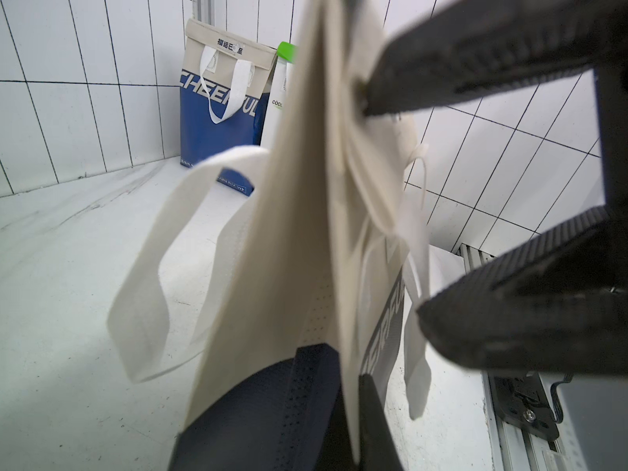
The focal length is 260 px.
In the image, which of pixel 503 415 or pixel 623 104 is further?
pixel 503 415

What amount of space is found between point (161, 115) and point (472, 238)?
757 mm

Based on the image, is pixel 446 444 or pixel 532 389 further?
pixel 532 389

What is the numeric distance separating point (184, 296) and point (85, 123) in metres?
0.41

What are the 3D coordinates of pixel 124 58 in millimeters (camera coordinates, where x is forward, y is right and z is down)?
(546, -346, -308)

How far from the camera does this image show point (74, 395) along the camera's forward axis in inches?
9.50

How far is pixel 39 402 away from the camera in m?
0.23

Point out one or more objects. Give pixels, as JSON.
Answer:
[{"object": "bag", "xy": [297, 244]}]

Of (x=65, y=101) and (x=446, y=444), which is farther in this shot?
(x=65, y=101)

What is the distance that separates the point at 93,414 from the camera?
233 mm

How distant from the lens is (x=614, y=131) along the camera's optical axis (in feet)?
0.23

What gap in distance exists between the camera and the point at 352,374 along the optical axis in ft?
0.26

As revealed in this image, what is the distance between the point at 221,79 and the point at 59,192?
0.31 meters

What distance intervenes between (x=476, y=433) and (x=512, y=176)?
0.46 metres

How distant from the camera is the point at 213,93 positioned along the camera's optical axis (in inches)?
21.03

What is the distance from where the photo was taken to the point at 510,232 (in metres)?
0.54

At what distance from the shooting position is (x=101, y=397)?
242 millimetres

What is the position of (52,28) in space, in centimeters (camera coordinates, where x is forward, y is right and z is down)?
(45.3, -38.3, -28.8)
